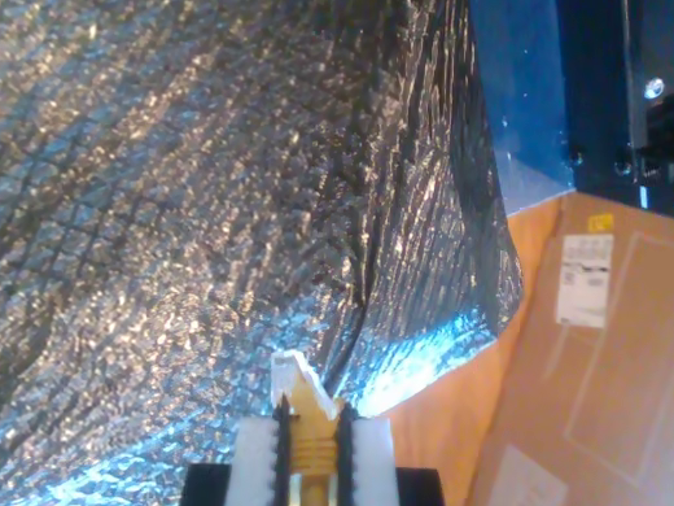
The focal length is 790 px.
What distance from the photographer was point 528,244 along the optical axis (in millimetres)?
2025

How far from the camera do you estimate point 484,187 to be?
0.367m

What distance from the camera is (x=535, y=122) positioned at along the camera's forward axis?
433mm

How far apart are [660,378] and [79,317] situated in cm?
158.2

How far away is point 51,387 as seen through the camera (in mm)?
288

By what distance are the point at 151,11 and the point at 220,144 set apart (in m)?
0.052

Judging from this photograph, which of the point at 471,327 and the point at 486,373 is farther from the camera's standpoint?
the point at 486,373

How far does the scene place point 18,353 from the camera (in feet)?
0.917

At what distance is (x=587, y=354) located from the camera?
1836mm

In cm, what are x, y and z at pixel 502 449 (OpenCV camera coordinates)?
(44.0, 52.4, 211.4)

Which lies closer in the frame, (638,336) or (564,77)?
(564,77)

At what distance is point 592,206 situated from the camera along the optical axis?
182.6cm

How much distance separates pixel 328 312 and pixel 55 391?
11.3 cm

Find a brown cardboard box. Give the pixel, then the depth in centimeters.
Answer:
[624, 373], 174.1 centimeters

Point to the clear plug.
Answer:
(301, 384)

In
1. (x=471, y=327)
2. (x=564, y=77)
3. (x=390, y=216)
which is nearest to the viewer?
(x=390, y=216)

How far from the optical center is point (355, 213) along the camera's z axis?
329 millimetres

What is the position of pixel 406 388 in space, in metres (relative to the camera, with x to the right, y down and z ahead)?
(0.033, 0.065, 0.380)

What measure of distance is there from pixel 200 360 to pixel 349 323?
0.068 meters
